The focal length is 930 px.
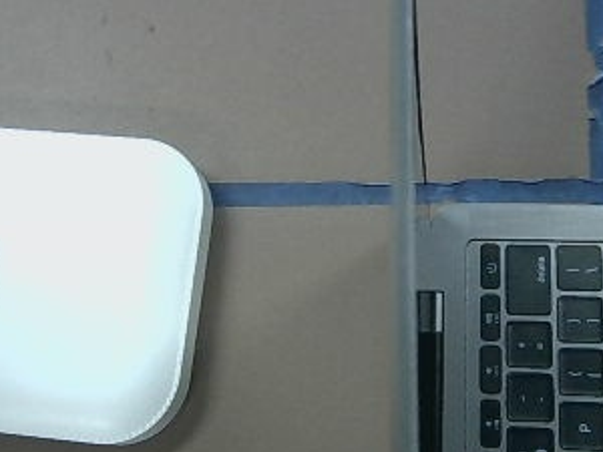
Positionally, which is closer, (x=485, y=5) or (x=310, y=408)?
(x=310, y=408)

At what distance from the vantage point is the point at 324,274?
0.364 meters

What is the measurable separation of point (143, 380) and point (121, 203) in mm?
69

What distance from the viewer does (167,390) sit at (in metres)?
0.346

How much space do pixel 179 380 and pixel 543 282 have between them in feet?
0.460

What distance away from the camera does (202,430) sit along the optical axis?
1.168 feet

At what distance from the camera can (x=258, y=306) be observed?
0.365 m

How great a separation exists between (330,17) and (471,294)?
131 mm

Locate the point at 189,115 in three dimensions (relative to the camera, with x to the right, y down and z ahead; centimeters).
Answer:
(-4.6, -4.5, 39.0)

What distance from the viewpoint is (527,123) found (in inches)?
14.39

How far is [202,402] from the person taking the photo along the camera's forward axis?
1.176 feet

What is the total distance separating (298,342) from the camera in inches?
14.12

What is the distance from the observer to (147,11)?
0.405 metres

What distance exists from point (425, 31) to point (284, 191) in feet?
0.287

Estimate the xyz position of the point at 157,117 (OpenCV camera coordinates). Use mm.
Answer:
(-59, -45, 392)

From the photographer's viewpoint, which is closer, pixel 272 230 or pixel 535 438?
pixel 535 438

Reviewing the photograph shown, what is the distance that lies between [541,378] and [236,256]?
0.414ft

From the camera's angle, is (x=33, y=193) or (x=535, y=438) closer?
(x=535, y=438)

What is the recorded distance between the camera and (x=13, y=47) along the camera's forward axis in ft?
1.349

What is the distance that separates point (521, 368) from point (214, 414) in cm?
11.7

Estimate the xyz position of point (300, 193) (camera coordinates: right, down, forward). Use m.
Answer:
(0.000, -0.013, 0.373)
